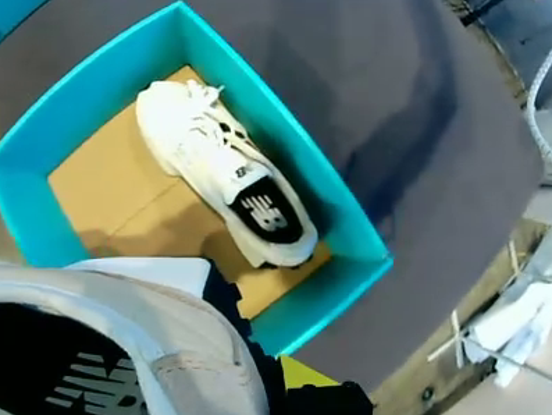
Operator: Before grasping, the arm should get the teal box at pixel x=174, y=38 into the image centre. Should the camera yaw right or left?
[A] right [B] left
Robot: [B]
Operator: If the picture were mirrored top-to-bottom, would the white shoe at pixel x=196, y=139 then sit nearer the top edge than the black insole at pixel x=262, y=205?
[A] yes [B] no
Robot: [B]
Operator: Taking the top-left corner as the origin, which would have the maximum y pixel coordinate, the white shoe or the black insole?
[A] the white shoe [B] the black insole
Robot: [B]
